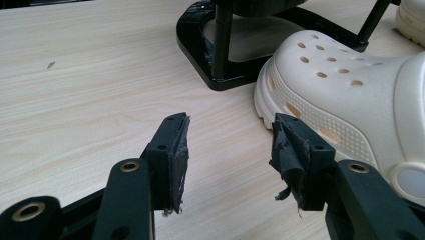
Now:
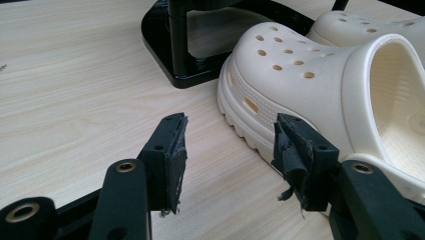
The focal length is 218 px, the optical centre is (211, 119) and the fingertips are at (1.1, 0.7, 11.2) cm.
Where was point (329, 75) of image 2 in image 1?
[379, 84]
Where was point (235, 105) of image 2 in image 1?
[274, 109]
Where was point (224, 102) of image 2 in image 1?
[262, 106]
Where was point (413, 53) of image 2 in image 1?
out of view
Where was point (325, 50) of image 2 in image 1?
[370, 59]
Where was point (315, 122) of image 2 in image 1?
[363, 130]
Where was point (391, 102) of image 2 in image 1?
out of view
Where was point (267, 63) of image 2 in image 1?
[310, 70]
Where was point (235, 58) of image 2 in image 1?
[275, 64]
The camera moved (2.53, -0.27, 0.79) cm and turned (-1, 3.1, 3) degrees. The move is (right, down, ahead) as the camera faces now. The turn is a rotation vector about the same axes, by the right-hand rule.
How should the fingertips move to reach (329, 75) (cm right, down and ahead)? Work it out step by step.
Match in image 1: (379, 84)
Lens distortion: small
Corrected for the turn = (379, 84) rotated by (1, -3.1, -3) degrees = (359, 73)
Disparity in x = 359 − 329 = 30 px
Pixels from centre = 359 − 211 = 148 px
Depth = (focal length × move right − pixels from centre × move ahead) / disparity = (218 × 2.53 − 148 × 0.79) / 30 = (551.54 − 116.92) / 30 = 434.62 / 30 = 14.5 cm
Right of the camera = (x − centre x) × depth / focal length = (329 − 211) × 14.5 / 218 = 7.8 cm
Down from the camera = (y − centre y) × depth / focal length = (75 − 119) × 14.5 / 218 = -2.9 cm
From the fingertips = (right, down, depth) − fingertips = (7.8, -2.9, 14.5) − (1.1, 0.7, 11.2) = (6.7, -3.6, 3.3) cm
Between the fingers? no
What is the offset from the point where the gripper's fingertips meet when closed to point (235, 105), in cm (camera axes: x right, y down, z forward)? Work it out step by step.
Match in image 1: (274, 109)
Lens distortion: small
Corrected for the turn = (274, 109) rotated by (1, -3.1, -3) degrees = (261, 102)
Disparity in x = 261 − 235 = 26 px
Pixels from centre = 261 − 211 = 50 px
Depth = (focal length × move right − pixels from centre × move ahead) / disparity = (218 × 2.53 − 50 × 0.79) / 26 = (551.54 − 39.5) / 26 = 512.04 / 26 = 19.7 cm
Right of the camera = (x − centre x) × depth / focal length = (235 − 211) × 19.7 / 218 = 2.2 cm
Down from the camera = (y − centre y) × depth / focal length = (105 − 119) × 19.7 / 218 = -1.3 cm
From the fingertips = (right, down, depth) − fingertips = (2.2, -1.3, 19.7) − (1.1, 0.7, 11.2) = (1.1, -2.0, 8.5) cm
Between the fingers? no
